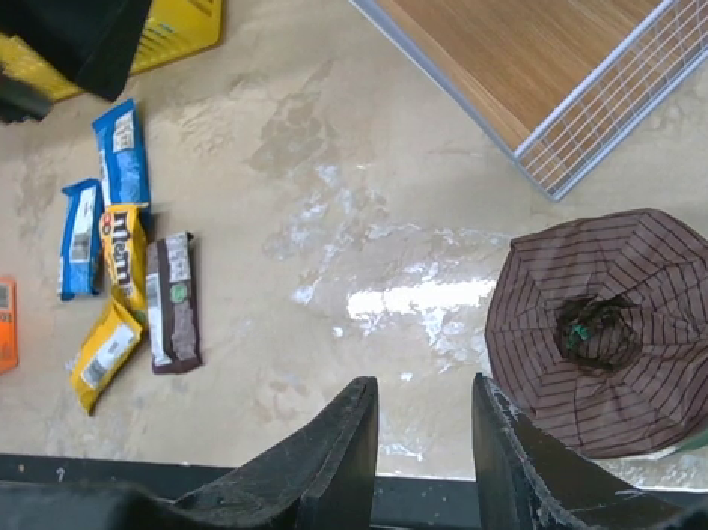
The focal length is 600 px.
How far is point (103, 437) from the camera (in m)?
0.583
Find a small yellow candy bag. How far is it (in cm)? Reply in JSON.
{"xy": [112, 339], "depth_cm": 55.0}
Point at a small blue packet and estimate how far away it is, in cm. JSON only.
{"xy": [119, 130], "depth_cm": 59.0}
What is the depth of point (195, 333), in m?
0.528
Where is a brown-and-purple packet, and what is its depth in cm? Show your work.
Position in the image: (169, 280)
Edges: (167, 238), (177, 371)
Apparent size = √((177 - 167)² + (371 - 238)²) = 133 px
True size ≈ 12.2 cm
Depth = focal length · true size / apparent size = 600 · 12.2 / 133 = 55.0 cm
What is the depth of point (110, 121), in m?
0.600
